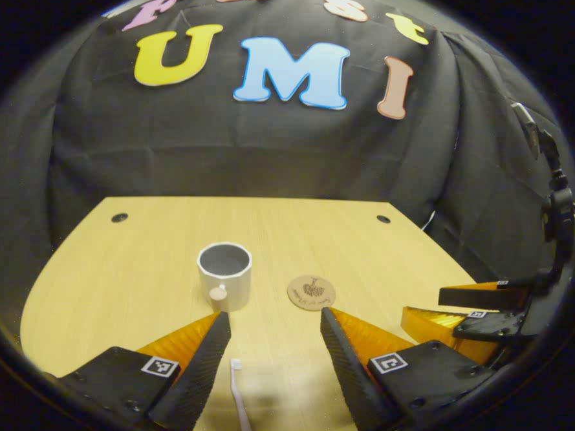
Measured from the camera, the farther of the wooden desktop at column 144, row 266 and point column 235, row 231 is point column 235, row 231.
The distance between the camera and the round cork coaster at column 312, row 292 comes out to 0.320 m.
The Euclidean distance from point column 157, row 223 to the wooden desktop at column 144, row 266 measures 0.161 m.
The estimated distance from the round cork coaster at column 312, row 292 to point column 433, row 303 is 0.276 m.
